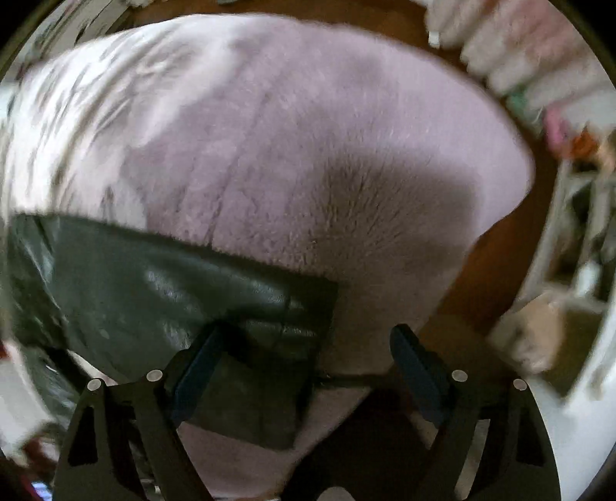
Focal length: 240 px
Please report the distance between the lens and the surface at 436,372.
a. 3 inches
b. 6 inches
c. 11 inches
a.
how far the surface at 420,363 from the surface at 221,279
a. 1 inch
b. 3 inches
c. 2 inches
b.
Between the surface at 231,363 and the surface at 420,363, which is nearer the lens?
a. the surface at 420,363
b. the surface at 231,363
a.
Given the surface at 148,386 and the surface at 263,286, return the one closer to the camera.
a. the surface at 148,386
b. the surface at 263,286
a.
